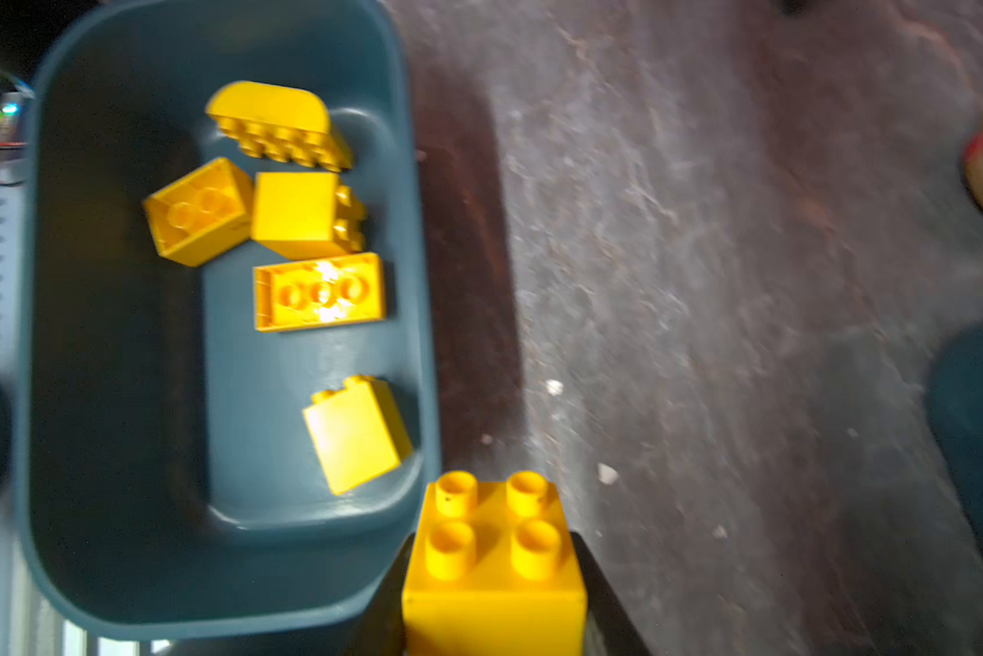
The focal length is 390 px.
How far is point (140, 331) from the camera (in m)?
0.197
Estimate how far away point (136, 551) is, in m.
0.174
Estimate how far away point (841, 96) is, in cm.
21.0
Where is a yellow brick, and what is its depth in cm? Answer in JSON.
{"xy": [493, 589], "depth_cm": 6.7}
